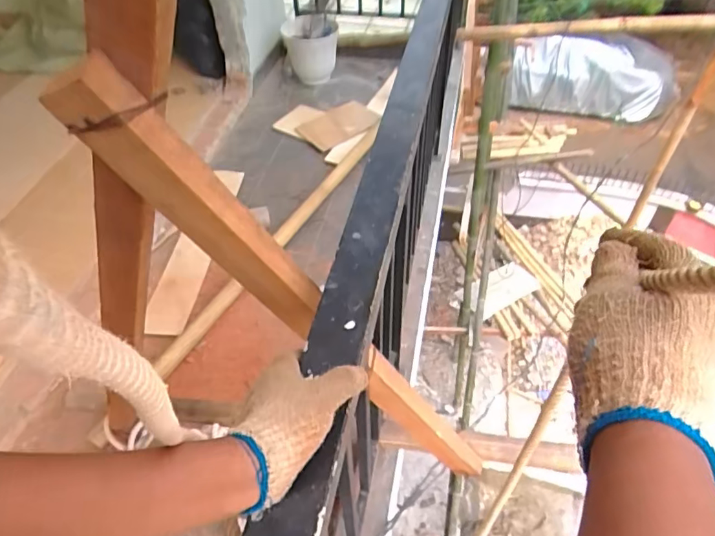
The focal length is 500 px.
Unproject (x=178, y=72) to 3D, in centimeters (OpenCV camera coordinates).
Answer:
(-86.7, -95.0, 242.5)

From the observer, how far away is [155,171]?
0.45 m

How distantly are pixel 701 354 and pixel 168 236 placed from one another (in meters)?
1.93

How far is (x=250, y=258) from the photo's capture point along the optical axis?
0.55 meters

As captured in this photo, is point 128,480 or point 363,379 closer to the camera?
point 128,480

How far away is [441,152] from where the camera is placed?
2190 millimetres

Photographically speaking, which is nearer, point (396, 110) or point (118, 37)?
point (118, 37)

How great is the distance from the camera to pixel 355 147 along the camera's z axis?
2.36 meters

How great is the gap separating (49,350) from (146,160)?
1.245 feet

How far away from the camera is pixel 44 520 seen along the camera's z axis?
320 millimetres

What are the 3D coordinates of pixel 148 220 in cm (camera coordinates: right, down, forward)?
(-26.3, -6.0, 63.0)

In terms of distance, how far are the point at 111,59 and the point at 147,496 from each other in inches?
13.11

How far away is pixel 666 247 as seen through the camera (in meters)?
0.30

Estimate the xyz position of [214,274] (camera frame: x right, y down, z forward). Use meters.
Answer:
(-0.523, 0.024, 1.836)

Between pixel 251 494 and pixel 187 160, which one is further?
pixel 187 160

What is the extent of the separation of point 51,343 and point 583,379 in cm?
22.7

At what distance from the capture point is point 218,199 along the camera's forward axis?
1.658 feet

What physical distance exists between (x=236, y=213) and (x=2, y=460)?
29.0 cm

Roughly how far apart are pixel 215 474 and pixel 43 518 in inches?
4.19

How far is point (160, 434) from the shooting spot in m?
0.25

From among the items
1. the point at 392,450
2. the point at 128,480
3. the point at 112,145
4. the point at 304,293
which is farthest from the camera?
the point at 392,450

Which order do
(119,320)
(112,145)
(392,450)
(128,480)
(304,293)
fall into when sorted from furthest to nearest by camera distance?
(392,450), (119,320), (304,293), (112,145), (128,480)

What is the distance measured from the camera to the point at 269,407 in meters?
0.40
